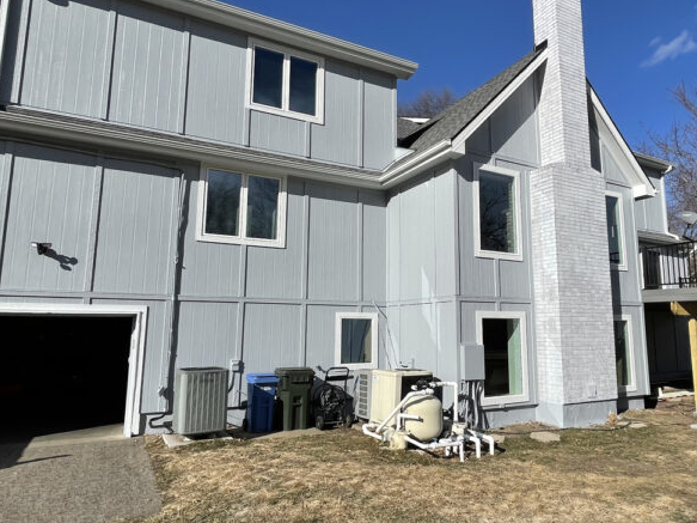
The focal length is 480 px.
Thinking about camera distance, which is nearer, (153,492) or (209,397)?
(153,492)

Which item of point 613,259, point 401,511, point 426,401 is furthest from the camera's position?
point 613,259

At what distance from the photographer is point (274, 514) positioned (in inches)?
199

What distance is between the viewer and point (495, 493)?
5.56 m

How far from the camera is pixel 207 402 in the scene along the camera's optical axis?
27.1ft

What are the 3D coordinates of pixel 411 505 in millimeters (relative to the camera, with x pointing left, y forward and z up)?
(-708, 5223, -2668)

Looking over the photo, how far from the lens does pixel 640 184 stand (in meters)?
11.9

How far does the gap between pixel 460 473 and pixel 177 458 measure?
408cm

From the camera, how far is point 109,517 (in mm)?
5086

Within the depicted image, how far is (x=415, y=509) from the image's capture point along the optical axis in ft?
16.8

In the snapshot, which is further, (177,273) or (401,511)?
(177,273)

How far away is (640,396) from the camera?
11069 mm

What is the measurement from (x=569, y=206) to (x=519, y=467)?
5.76m

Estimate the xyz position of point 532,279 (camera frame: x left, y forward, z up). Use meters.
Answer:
(-3.98, 9.99, -0.39)

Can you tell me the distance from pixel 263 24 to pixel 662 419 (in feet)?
39.8

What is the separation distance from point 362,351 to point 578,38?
890cm

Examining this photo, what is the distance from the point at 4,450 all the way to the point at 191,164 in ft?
18.2

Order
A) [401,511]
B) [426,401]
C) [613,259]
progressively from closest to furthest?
[401,511] < [426,401] < [613,259]

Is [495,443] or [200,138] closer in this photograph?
[495,443]

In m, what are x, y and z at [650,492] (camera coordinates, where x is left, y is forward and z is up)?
(-3.65, 5.50, -2.78)

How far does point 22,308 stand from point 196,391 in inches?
118

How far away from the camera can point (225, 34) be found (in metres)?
10.3

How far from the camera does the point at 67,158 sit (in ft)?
28.5
